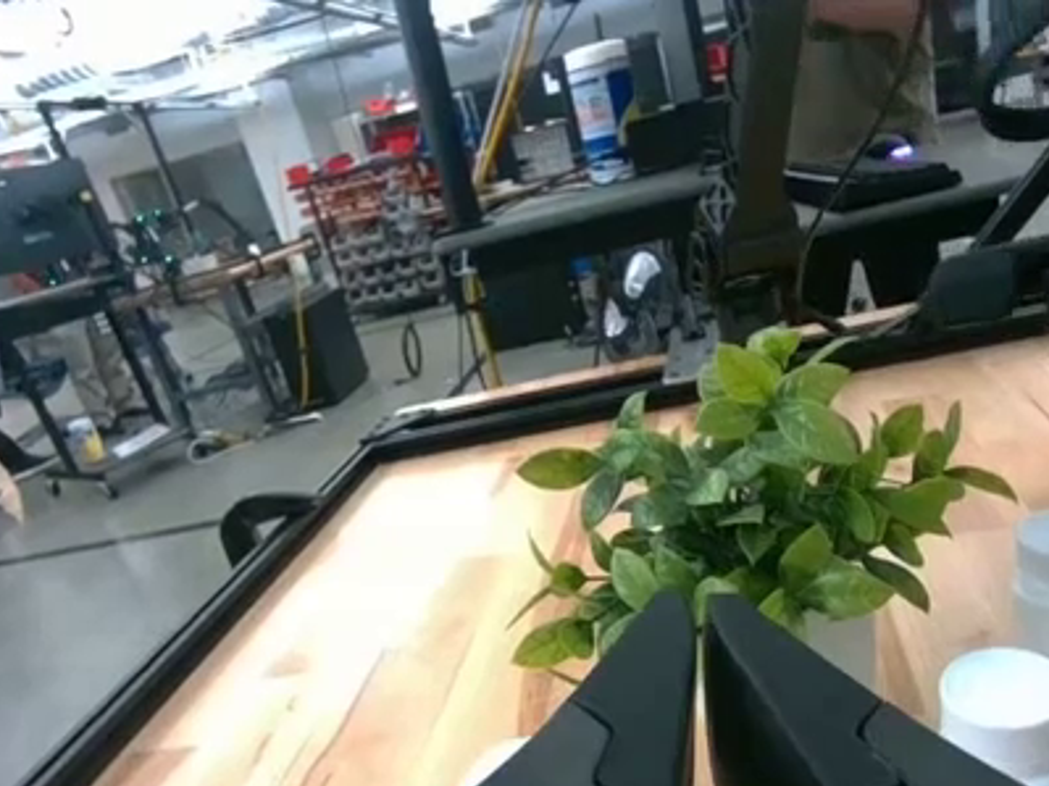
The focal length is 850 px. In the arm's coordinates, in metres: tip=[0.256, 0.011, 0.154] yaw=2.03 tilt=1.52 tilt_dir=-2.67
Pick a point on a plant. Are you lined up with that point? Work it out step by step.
Plant: pixel (758, 500)
Spot straight below the gripper: below the image
Gap right in the image ≈ 0.020 m
Gap up in the image ≈ 0.154 m
Image right, in the arm's axes = (cos(yaw), sin(yaw)) = (cos(2.03), sin(2.03)) = (-0.443, 0.896)
Image up, in the arm's axes = (-sin(yaw), cos(yaw)) = (-0.896, -0.443)
Move = gap right × image right + gap up × image up = 0.020 × (-0.443, 0.896) + 0.154 × (-0.896, -0.443) = (-0.147, -0.050) m
Target = tip + move = (0.256, 0.011) + (-0.147, -0.050) = (0.109, -0.039) m
Distance to move = √((-0.147)² + (-0.050)²) = 0.155 m
Lined up (within 0.02 m)? 0.155 ≥ 0.02, so no
